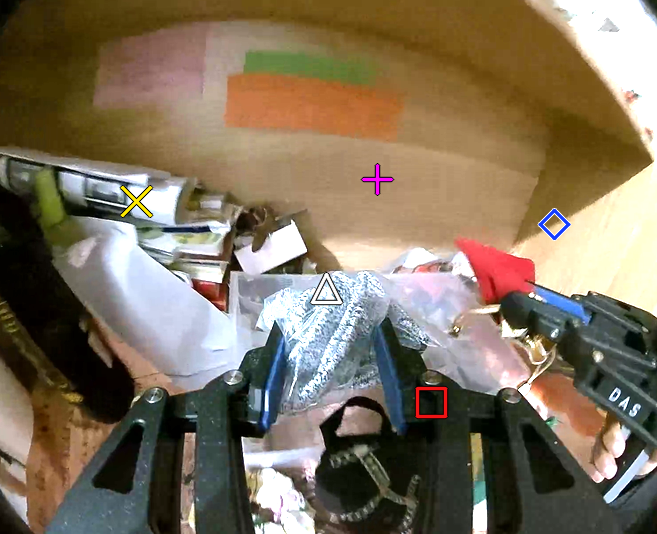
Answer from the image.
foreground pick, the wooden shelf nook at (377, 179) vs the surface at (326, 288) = The surface at (326, 288)
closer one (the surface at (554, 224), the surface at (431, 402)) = The surface at (431, 402)
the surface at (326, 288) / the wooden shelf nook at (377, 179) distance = 25.2 cm
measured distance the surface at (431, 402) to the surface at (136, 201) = 21.2 cm
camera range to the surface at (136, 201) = 15.9 cm
